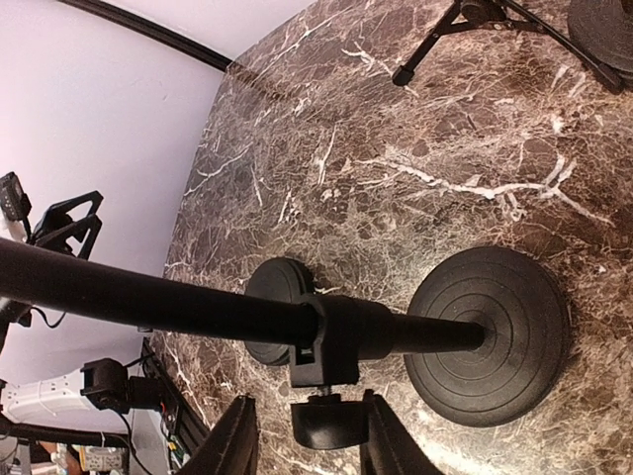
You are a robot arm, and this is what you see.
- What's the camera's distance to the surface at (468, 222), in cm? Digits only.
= 21.7
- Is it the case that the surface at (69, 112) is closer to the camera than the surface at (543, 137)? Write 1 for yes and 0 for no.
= 0
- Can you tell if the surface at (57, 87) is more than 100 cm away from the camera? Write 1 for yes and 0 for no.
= 0
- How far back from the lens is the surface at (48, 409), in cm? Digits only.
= 42.8
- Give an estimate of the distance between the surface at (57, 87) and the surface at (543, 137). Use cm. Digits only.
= 85.4
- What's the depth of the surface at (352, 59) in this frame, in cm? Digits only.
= 36.7
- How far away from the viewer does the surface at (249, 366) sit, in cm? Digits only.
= 37.0
